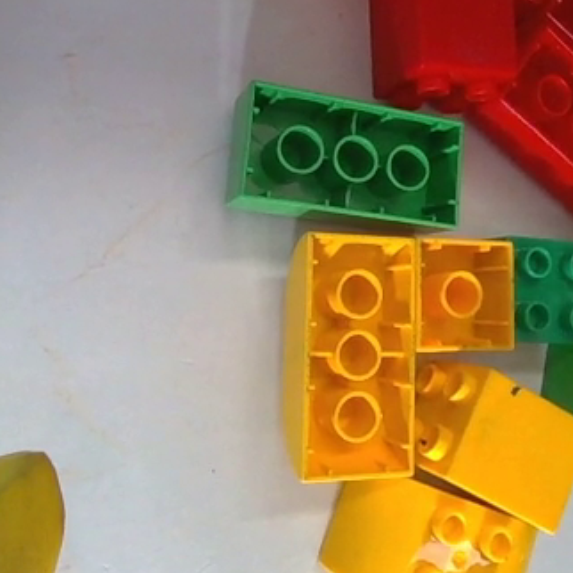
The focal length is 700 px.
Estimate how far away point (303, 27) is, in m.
0.21
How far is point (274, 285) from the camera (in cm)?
20.1
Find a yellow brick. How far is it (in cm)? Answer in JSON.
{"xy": [349, 306], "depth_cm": 18.8}
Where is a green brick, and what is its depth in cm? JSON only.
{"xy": [317, 155], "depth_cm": 18.7}
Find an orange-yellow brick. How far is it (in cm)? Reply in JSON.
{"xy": [440, 556], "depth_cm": 19.1}
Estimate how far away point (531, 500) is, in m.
0.19
